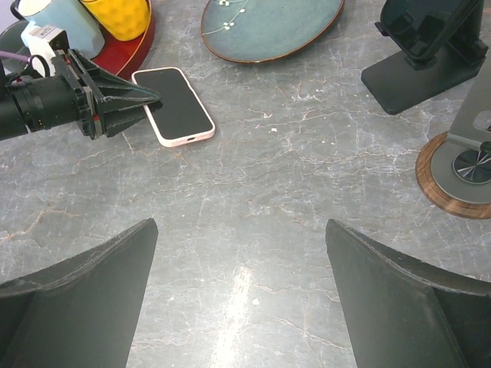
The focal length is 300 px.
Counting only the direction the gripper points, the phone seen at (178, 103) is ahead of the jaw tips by 27 centimeters.
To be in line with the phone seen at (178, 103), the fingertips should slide 9 centimeters to the left.
